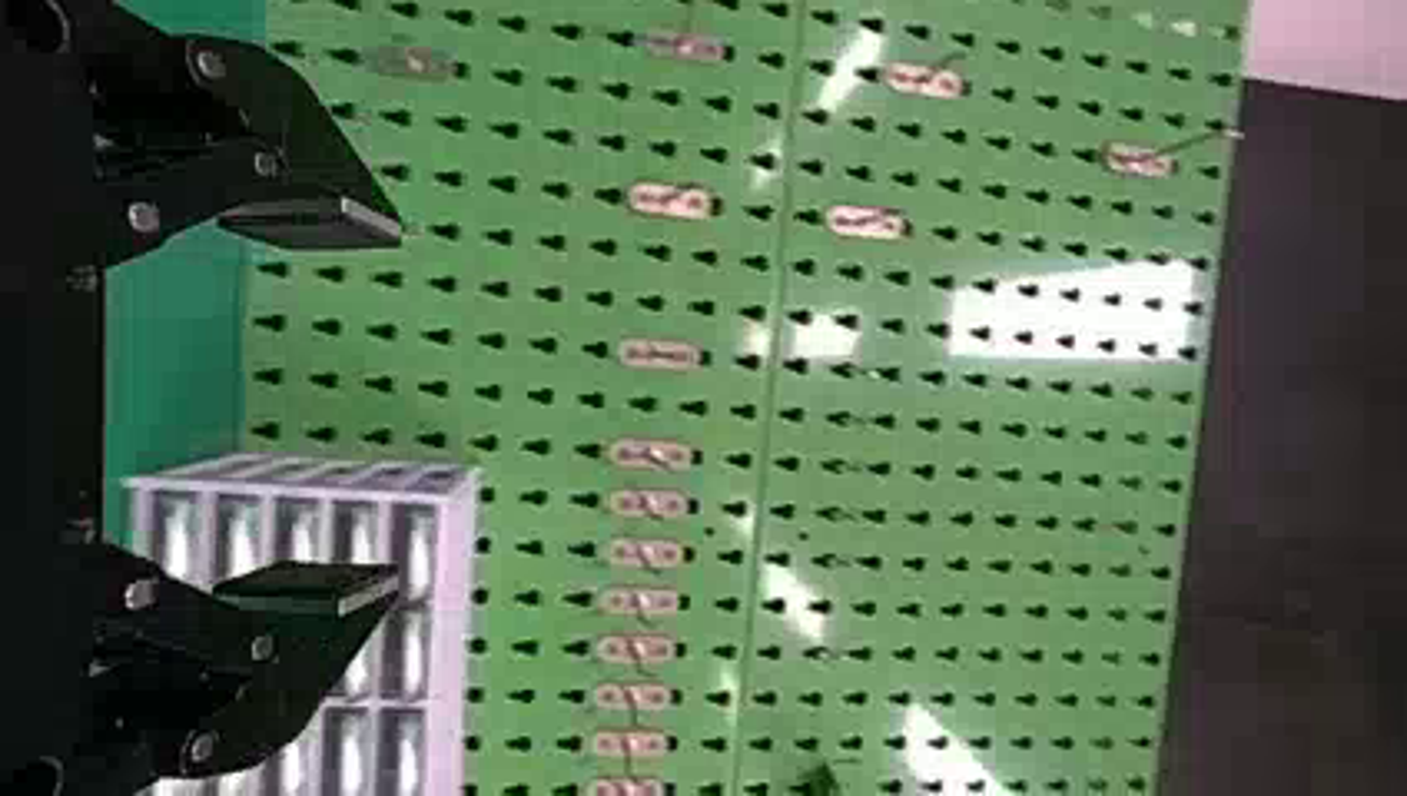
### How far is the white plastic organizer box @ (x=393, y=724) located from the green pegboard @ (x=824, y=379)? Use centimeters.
My estimate is 49.1 cm.

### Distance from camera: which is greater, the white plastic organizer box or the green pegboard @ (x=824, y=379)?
The green pegboard, I'd say.

